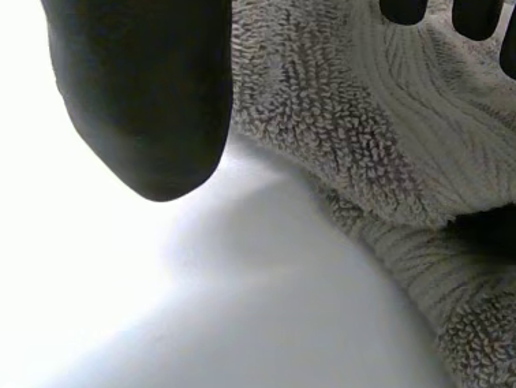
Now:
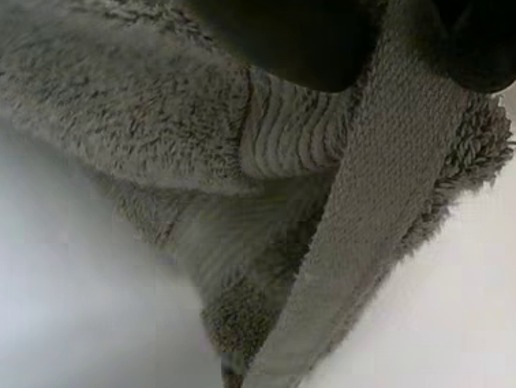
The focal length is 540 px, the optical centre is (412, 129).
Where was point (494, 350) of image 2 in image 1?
out of view
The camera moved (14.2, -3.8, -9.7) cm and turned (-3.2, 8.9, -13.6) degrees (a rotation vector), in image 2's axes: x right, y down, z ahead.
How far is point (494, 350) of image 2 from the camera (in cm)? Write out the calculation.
Same point in image 1: out of view, so can't triangulate
Estimated depth ~ 49.1 cm
